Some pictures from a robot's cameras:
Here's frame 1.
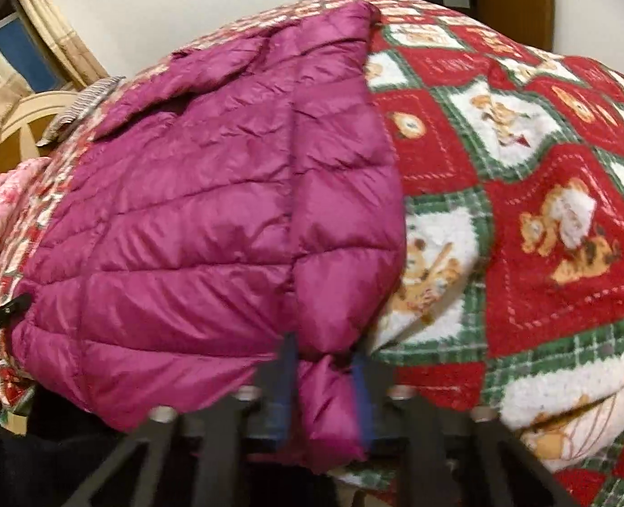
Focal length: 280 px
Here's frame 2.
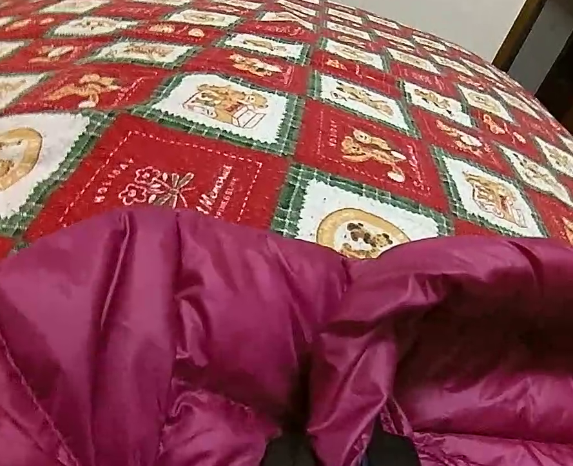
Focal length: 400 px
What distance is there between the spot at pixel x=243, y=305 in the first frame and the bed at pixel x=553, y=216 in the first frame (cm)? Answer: 13.8
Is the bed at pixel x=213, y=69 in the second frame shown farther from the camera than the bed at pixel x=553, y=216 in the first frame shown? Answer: yes
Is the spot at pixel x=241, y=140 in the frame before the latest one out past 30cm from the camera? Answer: no
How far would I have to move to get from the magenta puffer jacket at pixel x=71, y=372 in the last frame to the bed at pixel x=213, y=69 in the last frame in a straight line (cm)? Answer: 25.9
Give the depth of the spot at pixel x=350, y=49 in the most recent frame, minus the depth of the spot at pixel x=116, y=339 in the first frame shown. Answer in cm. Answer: 36.0
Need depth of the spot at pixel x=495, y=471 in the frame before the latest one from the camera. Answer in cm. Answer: 3.8
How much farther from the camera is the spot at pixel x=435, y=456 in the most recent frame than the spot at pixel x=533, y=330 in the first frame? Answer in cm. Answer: 2.4
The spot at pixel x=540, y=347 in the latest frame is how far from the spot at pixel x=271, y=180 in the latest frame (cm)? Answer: 13.9
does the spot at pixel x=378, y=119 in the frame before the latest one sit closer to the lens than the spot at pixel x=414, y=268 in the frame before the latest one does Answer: no
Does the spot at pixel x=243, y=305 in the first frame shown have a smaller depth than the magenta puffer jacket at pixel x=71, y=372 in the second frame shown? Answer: no
